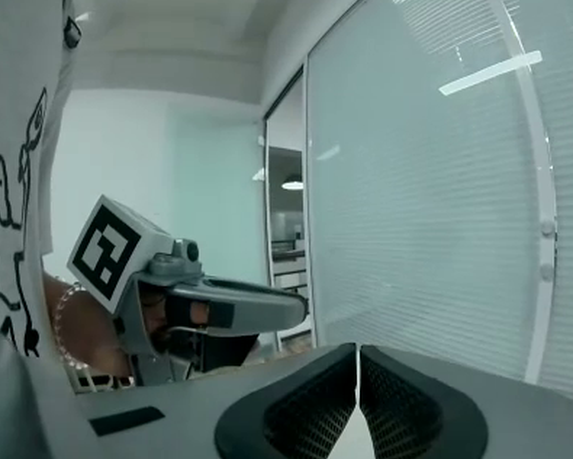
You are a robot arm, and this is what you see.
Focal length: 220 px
From the viewpoint of this photo, the spot at pixel [374, 151] is 802 millimeters away.
Comparing the spot at pixel [176, 205] with the spot at pixel [520, 233], the object at greater depth is the spot at pixel [176, 205].
Judging by eye, the spot at pixel [261, 233] is 2250 millimeters from the camera.
From the camera, the spot at pixel [196, 127] is more distant than the spot at pixel [492, 302] by 1689 millimeters.
The picture puts the spot at pixel [334, 225] at a depth of 1089 millimeters.
The estimated distance from the spot at pixel [374, 151] to the spot at pixel [196, 127] is 1885 millimeters.
